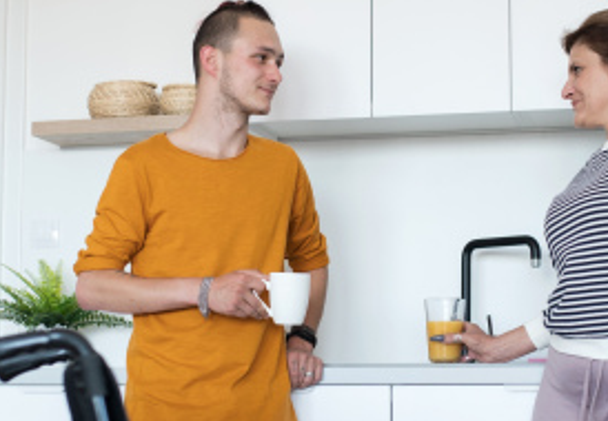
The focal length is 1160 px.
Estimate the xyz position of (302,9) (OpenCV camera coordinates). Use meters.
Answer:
(0.00, -0.48, 2.84)

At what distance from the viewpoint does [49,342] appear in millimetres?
1184

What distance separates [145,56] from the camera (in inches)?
130

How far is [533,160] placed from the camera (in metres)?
2.96

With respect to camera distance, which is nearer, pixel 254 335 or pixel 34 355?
pixel 34 355

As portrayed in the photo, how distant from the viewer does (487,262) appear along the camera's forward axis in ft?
9.72

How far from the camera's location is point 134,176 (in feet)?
7.04

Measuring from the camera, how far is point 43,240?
3.31 m

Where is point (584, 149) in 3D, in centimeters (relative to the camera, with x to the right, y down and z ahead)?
(72, -16, 292)

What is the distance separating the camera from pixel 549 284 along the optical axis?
290 cm

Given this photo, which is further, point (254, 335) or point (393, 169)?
point (393, 169)

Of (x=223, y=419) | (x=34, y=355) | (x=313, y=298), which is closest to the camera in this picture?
(x=34, y=355)

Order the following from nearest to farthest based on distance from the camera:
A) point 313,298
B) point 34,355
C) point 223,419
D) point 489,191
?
point 34,355 → point 223,419 → point 313,298 → point 489,191

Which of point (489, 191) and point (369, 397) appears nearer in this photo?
point (369, 397)

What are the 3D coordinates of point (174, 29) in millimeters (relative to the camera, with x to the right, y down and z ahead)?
(-354, -496, 3277)

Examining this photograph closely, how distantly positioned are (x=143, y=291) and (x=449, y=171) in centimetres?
118

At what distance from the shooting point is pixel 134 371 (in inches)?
84.0

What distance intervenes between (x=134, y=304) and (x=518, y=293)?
1.19 meters

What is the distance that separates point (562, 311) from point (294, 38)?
44.9 inches

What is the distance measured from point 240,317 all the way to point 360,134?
102 cm

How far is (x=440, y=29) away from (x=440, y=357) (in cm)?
79

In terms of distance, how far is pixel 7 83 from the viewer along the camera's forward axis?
3406 millimetres

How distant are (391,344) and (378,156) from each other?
1.64 feet
